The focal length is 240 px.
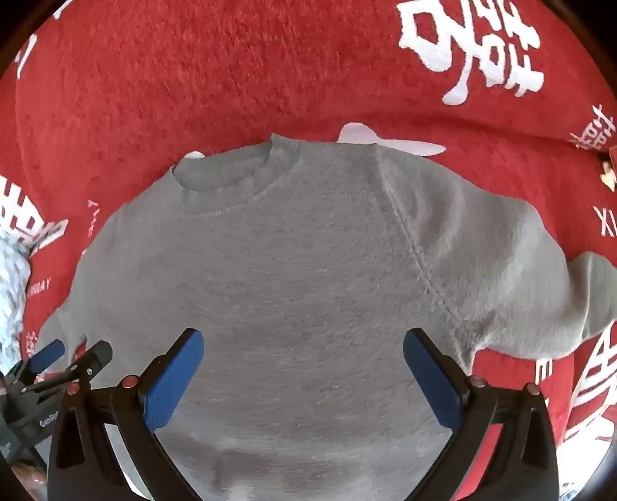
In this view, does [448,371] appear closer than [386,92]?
Yes

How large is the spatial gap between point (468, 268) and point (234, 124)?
0.834 ft

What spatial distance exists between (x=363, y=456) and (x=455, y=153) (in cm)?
30.3

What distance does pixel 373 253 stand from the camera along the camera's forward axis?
0.577 feet

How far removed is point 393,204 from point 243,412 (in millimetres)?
206

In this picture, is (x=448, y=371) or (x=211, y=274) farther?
(x=211, y=274)

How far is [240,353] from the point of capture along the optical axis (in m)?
0.18

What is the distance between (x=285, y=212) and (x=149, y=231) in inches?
6.84

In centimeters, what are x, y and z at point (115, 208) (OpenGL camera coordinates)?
(-33.2, 9.7, -31.3)

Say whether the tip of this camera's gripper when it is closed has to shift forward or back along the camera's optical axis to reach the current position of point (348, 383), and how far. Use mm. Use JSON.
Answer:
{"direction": "forward", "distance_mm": 25}

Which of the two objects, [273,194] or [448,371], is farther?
[273,194]

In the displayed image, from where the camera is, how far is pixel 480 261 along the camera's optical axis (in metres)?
0.15

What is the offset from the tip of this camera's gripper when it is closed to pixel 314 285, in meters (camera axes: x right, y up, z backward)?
(0.007, 0.020, -0.050)

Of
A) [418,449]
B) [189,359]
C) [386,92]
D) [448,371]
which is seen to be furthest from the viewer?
[386,92]

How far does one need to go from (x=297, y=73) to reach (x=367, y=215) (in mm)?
138

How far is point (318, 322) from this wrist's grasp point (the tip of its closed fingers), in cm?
4.3

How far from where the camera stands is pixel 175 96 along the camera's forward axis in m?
0.15

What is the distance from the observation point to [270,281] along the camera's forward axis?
0.19m

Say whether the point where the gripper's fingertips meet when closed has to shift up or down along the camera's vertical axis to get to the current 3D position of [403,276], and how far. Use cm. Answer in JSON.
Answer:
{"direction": "up", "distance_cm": 2.6}

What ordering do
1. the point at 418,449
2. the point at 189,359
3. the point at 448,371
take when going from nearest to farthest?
the point at 448,371 < the point at 189,359 < the point at 418,449

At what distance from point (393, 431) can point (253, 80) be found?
308 mm

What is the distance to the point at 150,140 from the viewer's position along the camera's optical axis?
19.6 centimetres

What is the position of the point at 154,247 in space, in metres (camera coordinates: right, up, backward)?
(-0.168, 0.018, -0.230)

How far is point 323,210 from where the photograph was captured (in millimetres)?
195

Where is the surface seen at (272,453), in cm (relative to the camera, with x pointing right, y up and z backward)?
(-2.3, -14.5, -13.8)

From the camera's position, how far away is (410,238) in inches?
6.78

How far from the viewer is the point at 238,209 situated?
21.7cm
